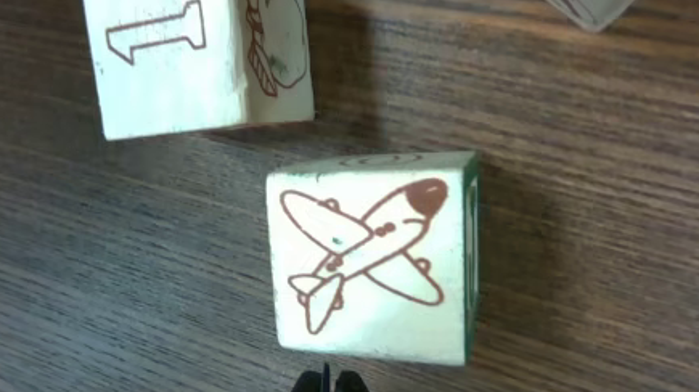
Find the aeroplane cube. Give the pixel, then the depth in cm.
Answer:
[373,257], 7.7 cm

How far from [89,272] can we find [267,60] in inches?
3.26

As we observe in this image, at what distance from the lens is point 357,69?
4.09 inches

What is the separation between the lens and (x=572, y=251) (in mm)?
97

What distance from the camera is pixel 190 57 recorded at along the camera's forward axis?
8.1 cm

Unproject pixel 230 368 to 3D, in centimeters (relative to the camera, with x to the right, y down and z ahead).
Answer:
(-2.9, 4.2, 12.4)

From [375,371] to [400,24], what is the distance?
7.2 cm

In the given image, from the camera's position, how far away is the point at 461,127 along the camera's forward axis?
0.100 metres

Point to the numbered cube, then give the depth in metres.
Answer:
[200, 34], 0.080 metres

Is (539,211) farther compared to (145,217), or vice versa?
(145,217)

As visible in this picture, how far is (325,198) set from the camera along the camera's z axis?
0.078 m

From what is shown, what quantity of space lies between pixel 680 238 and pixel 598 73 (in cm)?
3.2

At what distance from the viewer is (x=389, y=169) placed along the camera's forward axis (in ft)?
0.247

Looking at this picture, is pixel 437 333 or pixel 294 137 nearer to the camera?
pixel 437 333

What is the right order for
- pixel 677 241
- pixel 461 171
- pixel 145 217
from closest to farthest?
pixel 461 171
pixel 677 241
pixel 145 217

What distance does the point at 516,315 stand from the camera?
0.335 ft

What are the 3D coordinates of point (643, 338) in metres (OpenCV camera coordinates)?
(0.054, 0.026, 0.096)

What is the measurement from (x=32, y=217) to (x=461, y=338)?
119 mm

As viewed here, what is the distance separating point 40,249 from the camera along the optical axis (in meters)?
0.137
